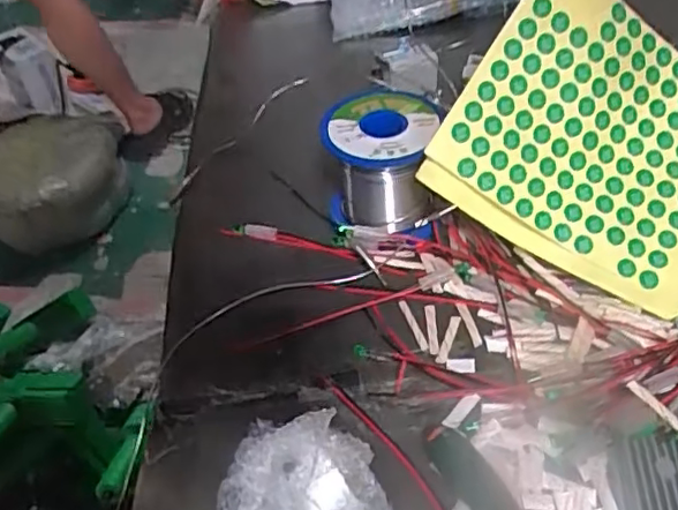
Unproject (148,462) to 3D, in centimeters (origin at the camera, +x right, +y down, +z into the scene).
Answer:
(-8.4, 9.1, 30.2)

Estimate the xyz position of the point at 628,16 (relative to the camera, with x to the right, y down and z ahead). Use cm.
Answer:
(15.0, -12.3, 34.3)

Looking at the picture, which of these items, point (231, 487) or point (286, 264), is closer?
point (231, 487)

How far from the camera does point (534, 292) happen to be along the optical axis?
34.4cm

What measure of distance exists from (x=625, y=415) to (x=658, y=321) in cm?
6.4

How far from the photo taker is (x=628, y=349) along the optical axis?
1.026ft

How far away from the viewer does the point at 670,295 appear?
1.089ft

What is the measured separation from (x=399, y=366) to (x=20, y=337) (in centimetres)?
86.4

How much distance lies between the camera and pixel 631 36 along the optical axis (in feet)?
1.126

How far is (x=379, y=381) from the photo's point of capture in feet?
1.048

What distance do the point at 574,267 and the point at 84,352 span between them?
2.791 feet

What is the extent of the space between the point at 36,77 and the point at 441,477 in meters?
2.208

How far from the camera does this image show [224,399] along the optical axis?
32.3cm

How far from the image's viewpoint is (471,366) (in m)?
0.324

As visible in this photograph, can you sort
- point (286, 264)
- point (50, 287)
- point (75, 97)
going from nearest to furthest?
point (286, 264) → point (50, 287) → point (75, 97)

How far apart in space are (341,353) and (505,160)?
126 millimetres

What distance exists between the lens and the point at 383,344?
337mm

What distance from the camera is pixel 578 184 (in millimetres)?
344

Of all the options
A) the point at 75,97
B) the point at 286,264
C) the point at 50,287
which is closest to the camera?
the point at 286,264

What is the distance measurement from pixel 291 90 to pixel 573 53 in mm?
168

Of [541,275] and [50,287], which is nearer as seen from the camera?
[541,275]

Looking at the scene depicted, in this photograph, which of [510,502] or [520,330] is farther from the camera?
[520,330]

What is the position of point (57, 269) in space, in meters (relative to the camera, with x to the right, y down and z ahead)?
(-0.631, 0.033, 1.554)
